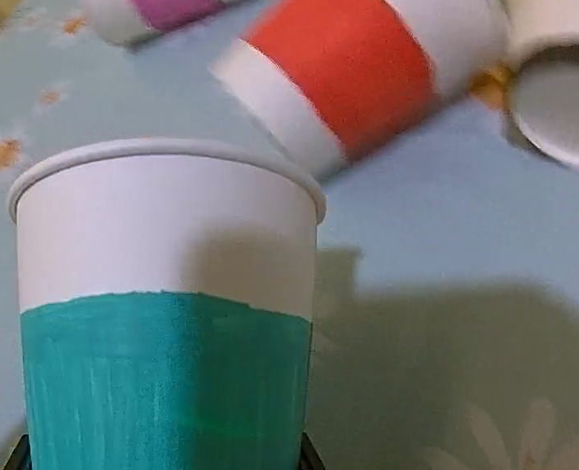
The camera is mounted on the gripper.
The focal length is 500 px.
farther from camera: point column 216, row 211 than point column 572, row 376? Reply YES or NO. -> NO.
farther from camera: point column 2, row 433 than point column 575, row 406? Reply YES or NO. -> YES.
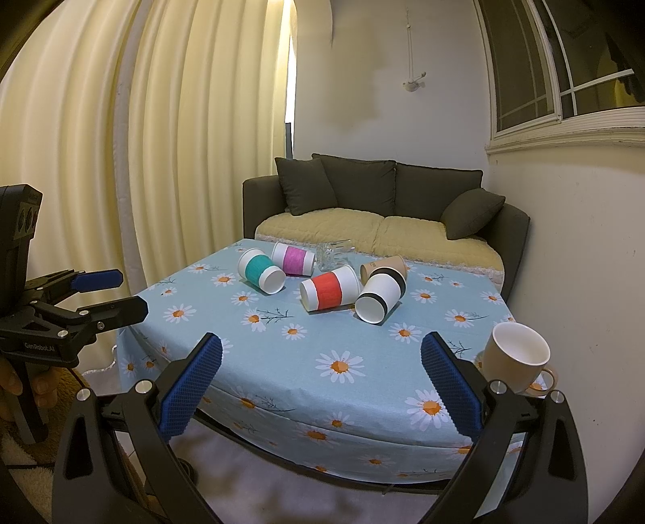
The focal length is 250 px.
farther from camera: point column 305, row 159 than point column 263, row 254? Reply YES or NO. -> YES.
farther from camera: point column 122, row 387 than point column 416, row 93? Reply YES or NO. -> NO.
